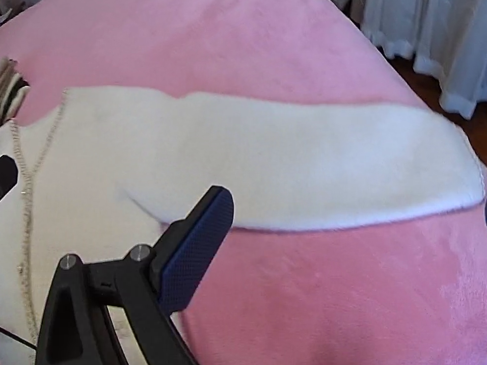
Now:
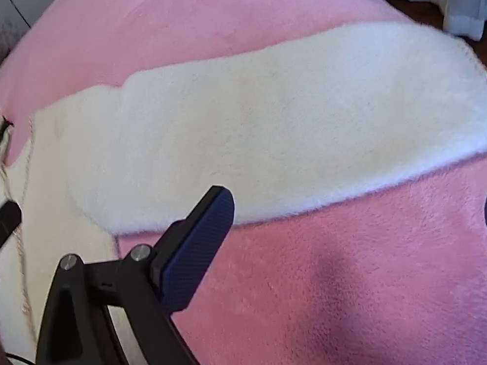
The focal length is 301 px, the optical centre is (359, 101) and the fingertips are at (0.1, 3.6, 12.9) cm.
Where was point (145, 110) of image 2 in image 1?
[207, 128]
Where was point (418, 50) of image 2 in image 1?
[432, 133]
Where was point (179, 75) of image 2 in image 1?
[242, 108]
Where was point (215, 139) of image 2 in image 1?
[273, 168]
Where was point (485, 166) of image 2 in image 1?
[466, 216]
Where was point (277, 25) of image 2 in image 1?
[328, 88]
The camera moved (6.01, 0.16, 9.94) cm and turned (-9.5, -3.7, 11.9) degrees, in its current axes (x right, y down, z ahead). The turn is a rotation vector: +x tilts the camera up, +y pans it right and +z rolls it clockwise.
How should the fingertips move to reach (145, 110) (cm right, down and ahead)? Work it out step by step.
In image 1: (207, 128)
Lens distortion: too large to triangulate
Depth ≈ 25.8 cm
Right of the camera ≈ -22.5 cm
Down from the camera ≈ 1.0 cm
Offset = (right, down, depth) − fingertips = (-22.5, 1.0, 25.8) − (0.1, 3.6, 12.9) = (-22.6, -2.6, 12.9) cm
Between the fingers? no
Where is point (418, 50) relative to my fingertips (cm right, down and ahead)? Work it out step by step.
In image 1: (432, 133)
Lens distortion: small
Corrected for the turn = (432, 133) rotated by (9.5, 3.7, -11.9) degrees = (453, 65)
Shift in x = 453 − 418 = 35 px
Pixels from centre = 453 − 359 = 94 px
Depth = (focal length × move right − pixels from centre × move ahead) / shift = (301 × 6.01 − 94 × 9.94) / 35 = (1809.01 − 934.36) / 35 = 874.65 / 35 = 25.0 cm
Right of the camera = (x − centre x) × depth / focal length = (418 − 359) × 25.0 / 301 = 4.9 cm
Down from the camera = (y − centre y) × depth / focal length = (50 − 101) × 25.0 / 301 = -4.2 cm
Offset = (right, down, depth) − fingertips = (4.9, -4.2, 25.0) − (0.1, 3.6, 12.9) = (4.8, -7.8, 12.1) cm
Between the fingers? no
